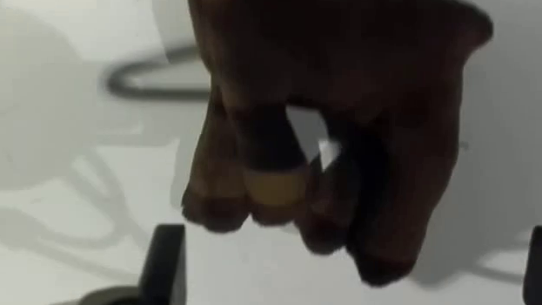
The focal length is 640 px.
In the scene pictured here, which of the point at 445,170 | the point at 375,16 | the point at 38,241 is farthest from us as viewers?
the point at 38,241

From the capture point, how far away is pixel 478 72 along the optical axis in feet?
0.962

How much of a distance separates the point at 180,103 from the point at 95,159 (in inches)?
1.96

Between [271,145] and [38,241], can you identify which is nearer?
[271,145]

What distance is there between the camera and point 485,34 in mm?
271

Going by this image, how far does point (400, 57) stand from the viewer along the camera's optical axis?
9.69 inches

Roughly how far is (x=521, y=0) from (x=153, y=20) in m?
0.159

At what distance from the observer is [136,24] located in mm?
274

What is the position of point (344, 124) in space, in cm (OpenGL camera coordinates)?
(3.1, 1.2, -27.4)

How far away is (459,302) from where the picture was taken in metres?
0.347

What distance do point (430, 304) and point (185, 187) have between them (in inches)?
5.80

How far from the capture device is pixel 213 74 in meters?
0.245

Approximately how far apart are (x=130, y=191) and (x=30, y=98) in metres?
0.064

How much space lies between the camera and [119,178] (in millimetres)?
304

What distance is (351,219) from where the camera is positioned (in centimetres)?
29.0

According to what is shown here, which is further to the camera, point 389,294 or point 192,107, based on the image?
point 389,294

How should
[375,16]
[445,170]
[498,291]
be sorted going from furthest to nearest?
1. [498,291]
2. [445,170]
3. [375,16]

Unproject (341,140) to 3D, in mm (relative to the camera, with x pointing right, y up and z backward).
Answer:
(31, 5, -285)

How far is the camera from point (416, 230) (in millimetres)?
281

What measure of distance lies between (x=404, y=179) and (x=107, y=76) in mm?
138

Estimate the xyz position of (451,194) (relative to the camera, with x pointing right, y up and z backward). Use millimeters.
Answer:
(89, -21, -319)

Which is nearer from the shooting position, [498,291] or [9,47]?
[9,47]

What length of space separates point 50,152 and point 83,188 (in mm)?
24
